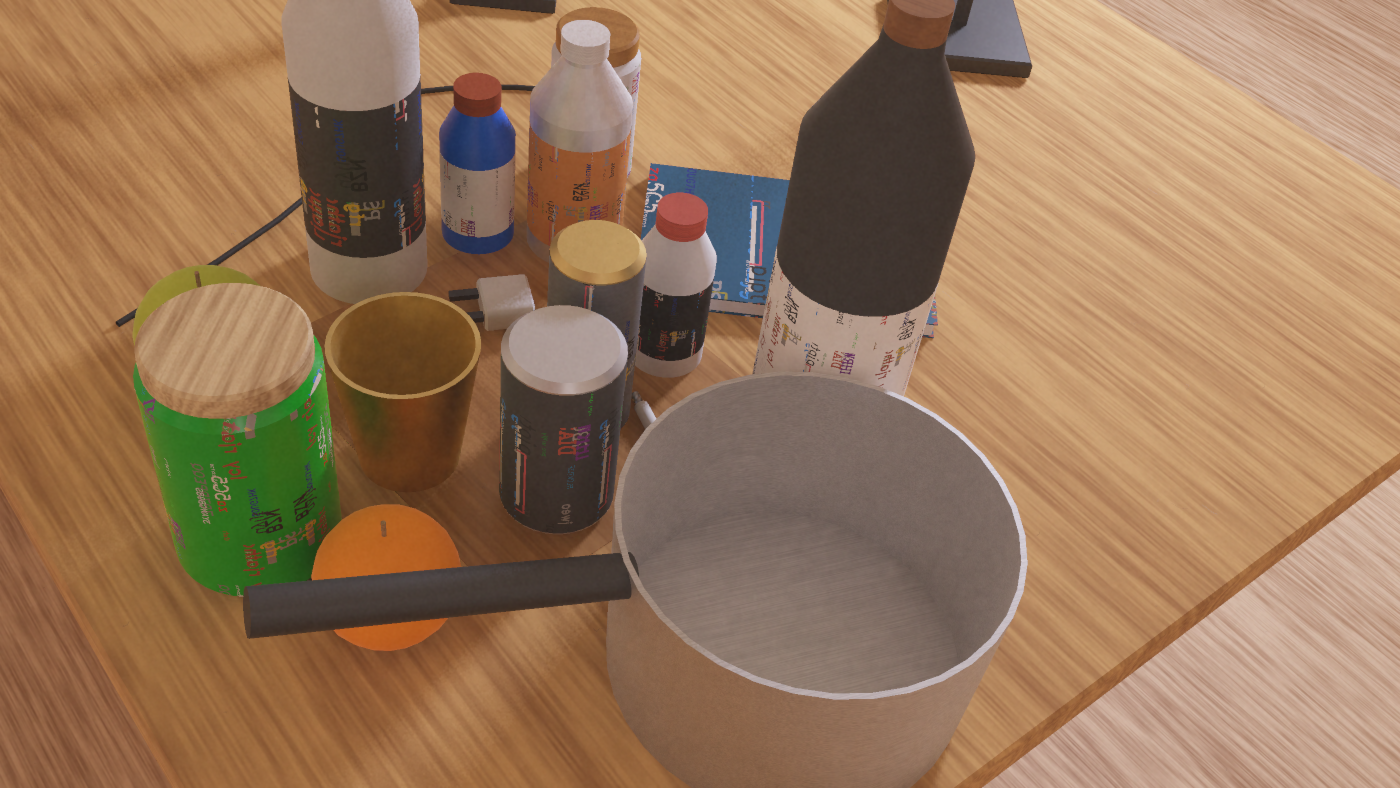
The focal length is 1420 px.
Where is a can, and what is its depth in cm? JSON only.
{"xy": [560, 417], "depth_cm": 72.8}
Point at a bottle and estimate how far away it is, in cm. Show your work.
Location: (870, 209)
Opposite edges: (791, 175), (960, 207)
Apparent size = sqrt((960 - 791)^2 + (207 - 175)^2) = 172 px
Physical size ≈ 8.4 cm
Distance = focal length * physical size / apparent size = 1420 * 8.4 / 172 = 69.3 cm
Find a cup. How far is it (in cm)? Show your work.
Location: (405, 363)
Opposite edges: (386, 294), (445, 479)
Apparent size = sqrt((445 - 386)^2 + (479 - 294)^2) = 194 px
Physical size ≈ 11.0 cm
Distance = focal length * physical size / apparent size = 1420 * 11.0 / 194 = 80.5 cm
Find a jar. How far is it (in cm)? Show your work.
Location: (238, 433)
Opposite edges: (152, 459), (329, 414)
Apparent size = sqrt((329 - 152)^2 + (459 - 414)^2) = 183 px
Physical size ≈ 8.5 cm
Distance = focal length * physical size / apparent size = 1420 * 8.5 / 183 = 66.0 cm
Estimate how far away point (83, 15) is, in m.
1.105
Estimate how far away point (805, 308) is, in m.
0.737
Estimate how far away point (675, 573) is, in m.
0.788
